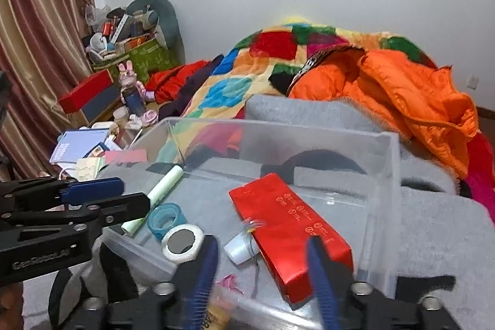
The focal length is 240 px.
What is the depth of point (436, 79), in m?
0.43
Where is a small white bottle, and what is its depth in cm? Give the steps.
Location: (239, 248)
Endpoints: (228, 258), (254, 239)
Apparent size = √((254 - 228)² + (258 - 239)²) = 32 px
Real size ≈ 2.6 cm
Distance = focal length · real size / apparent size = 240 · 2.6 / 32 = 19.5 cm
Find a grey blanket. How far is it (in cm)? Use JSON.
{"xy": [442, 236], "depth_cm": 17.2}
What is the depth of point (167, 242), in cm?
19.4
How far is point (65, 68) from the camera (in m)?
1.23
